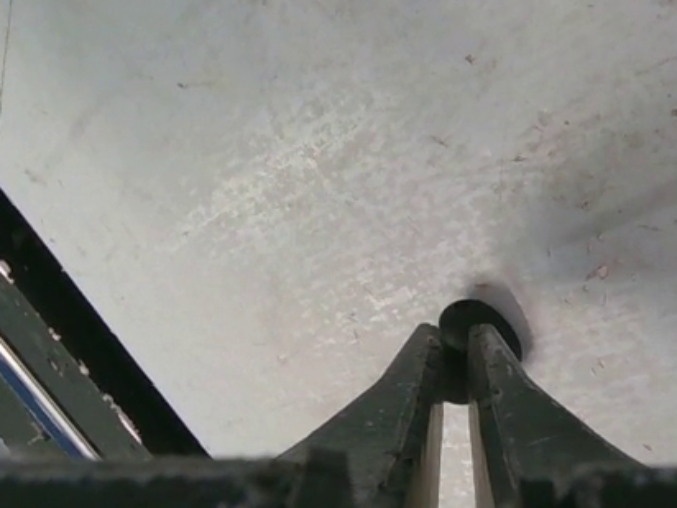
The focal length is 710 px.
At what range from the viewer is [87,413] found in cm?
32.0

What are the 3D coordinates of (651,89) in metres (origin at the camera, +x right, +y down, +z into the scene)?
(0.055, -0.029, 0.117)

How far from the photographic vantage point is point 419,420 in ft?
0.344

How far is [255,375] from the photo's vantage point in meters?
0.236

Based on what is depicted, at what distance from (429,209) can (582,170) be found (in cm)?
3.9

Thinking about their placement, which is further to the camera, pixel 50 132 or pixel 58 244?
pixel 58 244

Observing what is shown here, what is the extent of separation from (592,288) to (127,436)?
0.227 m

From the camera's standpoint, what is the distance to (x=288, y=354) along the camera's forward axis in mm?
220

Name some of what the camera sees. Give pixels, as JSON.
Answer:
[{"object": "black earbud", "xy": [462, 316]}]

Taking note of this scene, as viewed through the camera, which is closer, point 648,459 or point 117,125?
point 648,459

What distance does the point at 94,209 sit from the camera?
0.240m

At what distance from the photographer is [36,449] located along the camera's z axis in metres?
0.366

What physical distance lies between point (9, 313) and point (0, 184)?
6.9 cm

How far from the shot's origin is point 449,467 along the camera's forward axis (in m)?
0.202

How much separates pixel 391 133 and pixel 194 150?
6.4 cm

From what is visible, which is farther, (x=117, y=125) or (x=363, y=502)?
(x=117, y=125)

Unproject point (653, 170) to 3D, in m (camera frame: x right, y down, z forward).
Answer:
(0.058, -0.016, 0.124)

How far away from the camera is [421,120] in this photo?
14.9cm
